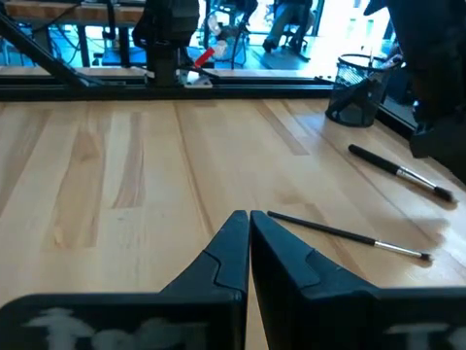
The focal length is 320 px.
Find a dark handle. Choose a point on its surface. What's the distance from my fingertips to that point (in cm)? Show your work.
Where the fingertips would meet: at (254, 225), depth ≈ 10.9 cm
Dark handle: at (382, 163), depth ≈ 41.1 cm
Forward = object depth - fingertip depth = 41.1 - 10.9 = 30.2 cm
Right of the fingertips ≈ 19.7 cm
Down from the fingertips ≈ -2.9 cm
Straight-line distance = √(forward² + right² + down²) = √(30.2² + 19.7² + (-2.9)²) = 36.2 cm
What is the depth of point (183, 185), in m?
0.347
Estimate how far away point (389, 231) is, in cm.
31.3
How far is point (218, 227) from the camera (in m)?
0.298
